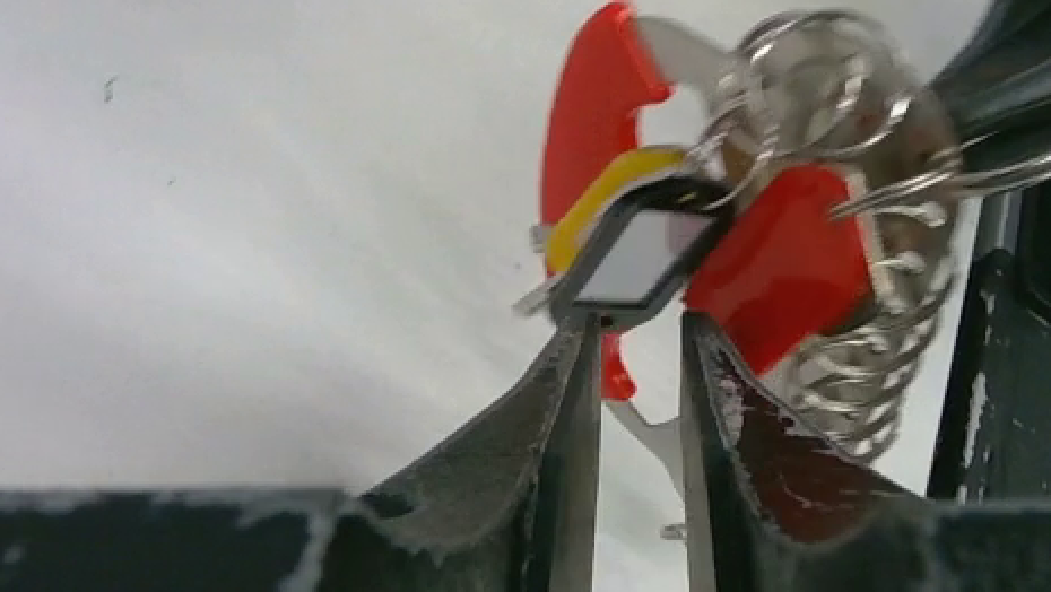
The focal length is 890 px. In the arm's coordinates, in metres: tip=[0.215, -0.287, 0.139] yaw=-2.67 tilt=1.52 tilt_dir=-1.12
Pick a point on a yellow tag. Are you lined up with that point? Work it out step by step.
Yellow tag: at (649, 170)
Going straight down, the gripper lands at: (636, 329)
Error right in the picture: about -0.011 m
Error up in the picture: about 0.010 m
Picture right, in the arm's axes = (cos(yaw), sin(yaw)) = (cos(-2.67), sin(-2.67)) = (-0.891, -0.454)
Picture up, in the arm's axes = (-sin(yaw), cos(yaw)) = (0.454, -0.891)
Move = error right * picture right + error up * picture up = -0.011 * (-0.891, -0.454) + 0.010 * (0.454, -0.891) = (0.014, -0.004) m
New position = tip + move = (0.215, -0.287) + (0.014, -0.004) = (0.229, -0.291) m
Distance to move = sqrt(0.014^2 + (-0.004)^2) = 0.015 m
Lined up (within 0.02 m)? 0.015 < 0.02, so yes
